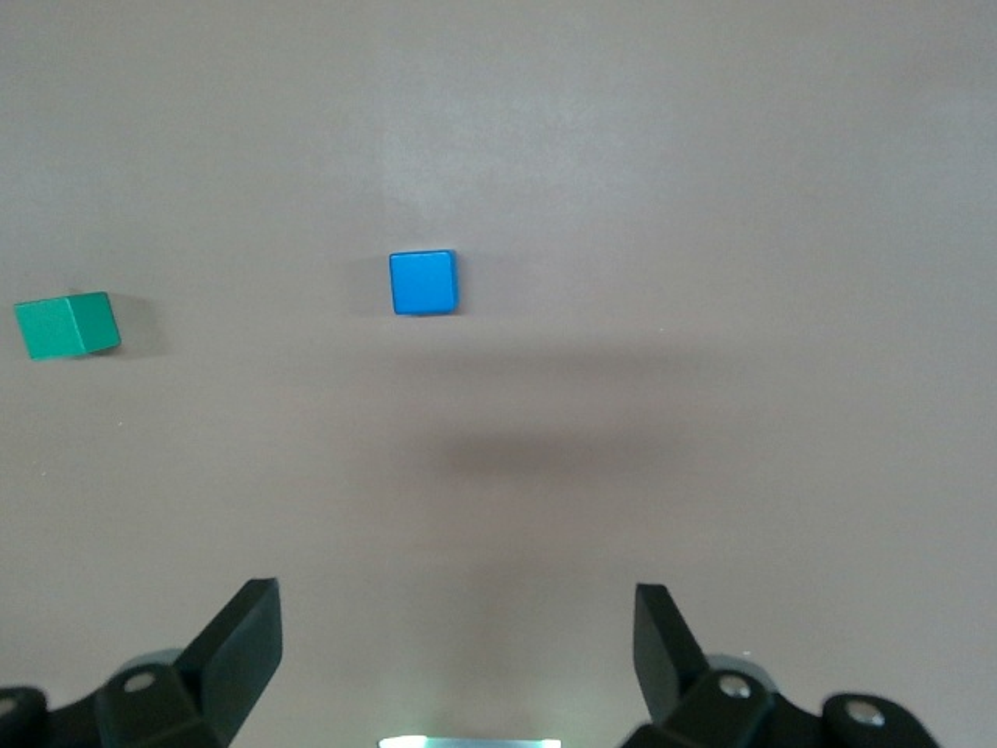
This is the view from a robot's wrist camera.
(1) Planning a pinch grasp on the blue block @ [424, 276]: how wide is it, in centimeters?
Solution: Around 5.5cm across.
(2) the depth at the blue block @ [424, 276], in centimeters?
Solution: Roughly 49.0cm.
